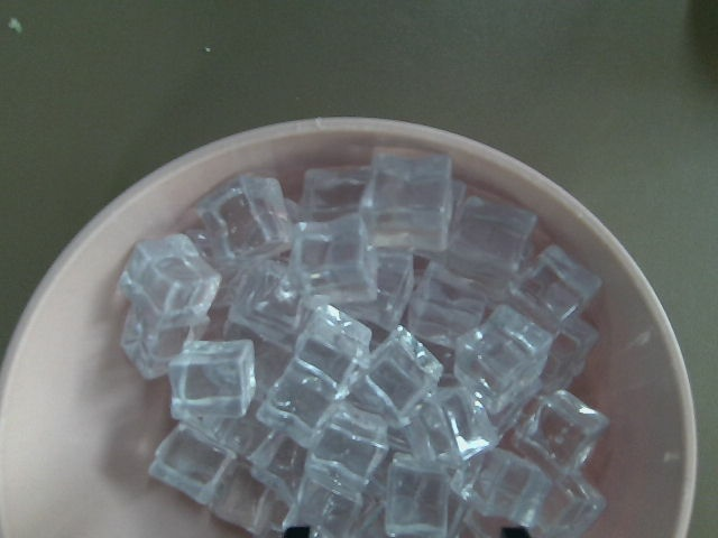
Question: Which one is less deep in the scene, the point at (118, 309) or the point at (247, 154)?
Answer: the point at (247, 154)

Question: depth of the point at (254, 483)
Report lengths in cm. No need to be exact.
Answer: approx. 20cm

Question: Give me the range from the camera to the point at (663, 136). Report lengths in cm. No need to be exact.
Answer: approx. 24cm

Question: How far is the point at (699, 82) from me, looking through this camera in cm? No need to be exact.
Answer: approx. 24cm

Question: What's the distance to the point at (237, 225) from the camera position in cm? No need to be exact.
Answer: approx. 17cm

